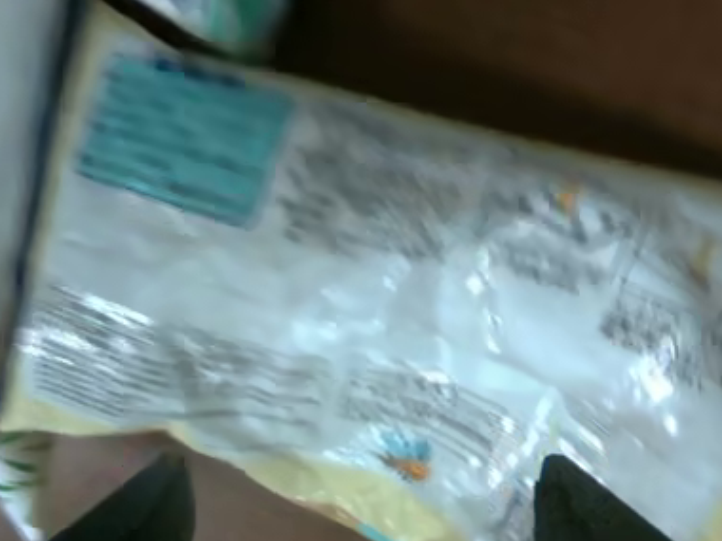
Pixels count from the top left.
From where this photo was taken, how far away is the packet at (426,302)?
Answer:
139 millimeters
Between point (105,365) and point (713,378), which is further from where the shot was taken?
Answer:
point (105,365)
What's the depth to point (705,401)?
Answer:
131 millimeters
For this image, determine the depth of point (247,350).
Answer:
152 millimeters
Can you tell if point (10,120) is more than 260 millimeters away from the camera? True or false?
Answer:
false
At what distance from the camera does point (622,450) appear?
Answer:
139 millimeters
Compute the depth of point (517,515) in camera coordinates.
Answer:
151 millimeters
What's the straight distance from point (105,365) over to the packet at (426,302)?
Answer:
92 millimeters
